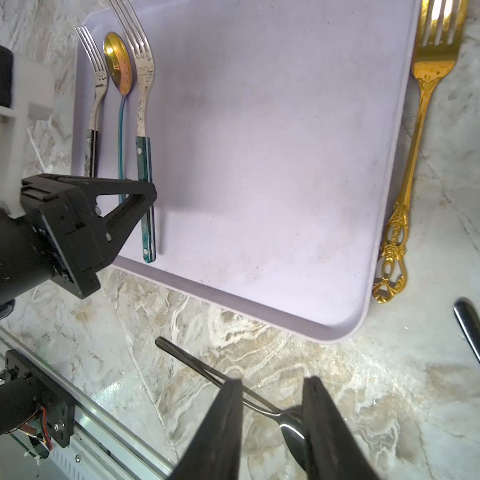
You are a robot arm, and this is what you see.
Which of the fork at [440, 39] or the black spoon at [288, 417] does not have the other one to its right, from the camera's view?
the fork
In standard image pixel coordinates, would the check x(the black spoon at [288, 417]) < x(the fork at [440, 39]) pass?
yes
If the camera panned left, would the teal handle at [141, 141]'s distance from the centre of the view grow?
no
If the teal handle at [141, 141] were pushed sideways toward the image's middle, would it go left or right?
right
